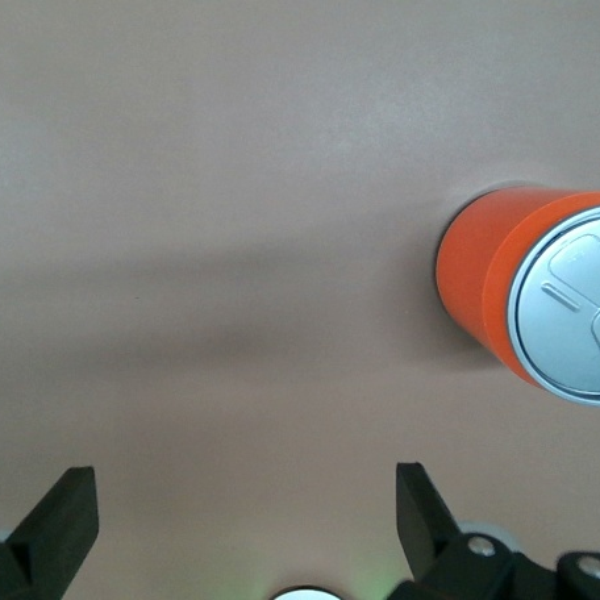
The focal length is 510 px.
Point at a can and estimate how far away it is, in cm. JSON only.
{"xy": [574, 283], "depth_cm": 40.0}
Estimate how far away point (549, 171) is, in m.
0.58
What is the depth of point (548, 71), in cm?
55.6
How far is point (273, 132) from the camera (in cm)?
58.5
